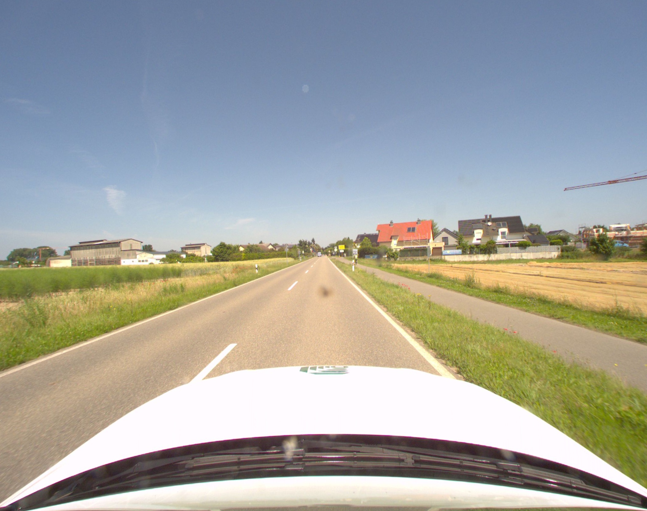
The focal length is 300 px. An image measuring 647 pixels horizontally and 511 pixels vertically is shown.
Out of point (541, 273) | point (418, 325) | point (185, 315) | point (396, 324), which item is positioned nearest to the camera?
point (418, 325)

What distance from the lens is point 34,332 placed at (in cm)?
650

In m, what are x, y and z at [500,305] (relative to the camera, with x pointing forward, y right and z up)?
(10.44, 6.13, -1.70)

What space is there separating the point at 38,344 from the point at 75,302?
5584mm

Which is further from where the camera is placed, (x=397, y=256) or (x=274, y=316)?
(x=397, y=256)

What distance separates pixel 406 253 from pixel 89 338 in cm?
7117

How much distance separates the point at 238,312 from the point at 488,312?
758 cm

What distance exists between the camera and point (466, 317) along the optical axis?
7474mm

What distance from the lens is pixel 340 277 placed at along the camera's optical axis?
19603 millimetres

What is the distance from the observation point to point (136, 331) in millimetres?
6639

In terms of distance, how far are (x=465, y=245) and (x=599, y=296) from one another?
187 feet

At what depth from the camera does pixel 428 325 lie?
5.67 meters

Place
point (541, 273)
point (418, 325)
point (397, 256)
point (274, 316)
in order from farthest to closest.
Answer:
point (397, 256)
point (541, 273)
point (274, 316)
point (418, 325)

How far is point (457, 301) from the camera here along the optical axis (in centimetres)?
1150

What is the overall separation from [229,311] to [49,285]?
54.2 feet

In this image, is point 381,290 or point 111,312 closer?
point 111,312

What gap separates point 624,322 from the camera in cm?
727

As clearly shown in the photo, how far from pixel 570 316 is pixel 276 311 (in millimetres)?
7910

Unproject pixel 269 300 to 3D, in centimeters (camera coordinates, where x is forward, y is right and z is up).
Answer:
(1009, -184, -149)

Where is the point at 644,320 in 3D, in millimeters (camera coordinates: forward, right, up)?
(7427, 7885, -1567)

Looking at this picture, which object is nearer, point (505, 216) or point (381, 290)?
point (381, 290)

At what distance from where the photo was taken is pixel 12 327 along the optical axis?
6699mm

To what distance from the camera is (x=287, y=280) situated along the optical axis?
1790cm
